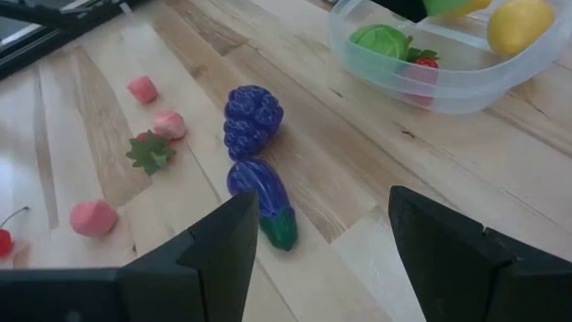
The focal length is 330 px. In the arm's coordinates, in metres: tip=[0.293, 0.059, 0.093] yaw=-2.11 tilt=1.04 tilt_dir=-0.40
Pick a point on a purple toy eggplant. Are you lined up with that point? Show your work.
Purple toy eggplant: pixel (253, 175)
Spot straight below the gripper: (357, 287)
Offset right in the image ≈ -0.062 m
Offset up in the image ≈ 0.072 m
Image right, in the arm's axes = (cos(yaw), sin(yaw)) = (cos(-2.11), sin(-2.11)) = (-0.513, -0.858)
Image up, in the arm's axes = (-sin(yaw), cos(yaw)) = (0.858, -0.513)
Move = offset right × image right + offset up × image up = -0.062 × (-0.513, -0.858) + 0.072 × (0.858, -0.513) = (0.094, 0.016) m
Goal = tip + move = (0.293, 0.059) + (0.094, 0.016) = (0.387, 0.075) m
Length of the move = √(0.094² + 0.016²) = 0.095 m
Lined up (within 0.02 m)? 0.095 ≥ 0.02, so no
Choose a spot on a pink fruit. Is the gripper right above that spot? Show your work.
Pink fruit: pixel (92, 216)
Spot straight below the gripper: (357, 287)
Offset right in the image ≈ -0.200 m
Offset up in the image ≈ 0.060 m
Image right, in the arm's axes = (cos(yaw), sin(yaw)) = (cos(-2.11), sin(-2.11)) = (-0.513, -0.858)
Image up, in the arm's axes = (-sin(yaw), cos(yaw)) = (0.858, -0.513)
Move = offset right × image right + offset up × image up = -0.200 × (-0.513, -0.858) + 0.060 × (0.858, -0.513) = (0.154, 0.141) m
Goal = tip + move = (0.293, 0.059) + (0.154, 0.141) = (0.447, 0.200) m
Length of the move = √(0.154² + 0.141²) = 0.209 m
Lined up (within 0.02 m)? 0.209 ≥ 0.02, so no
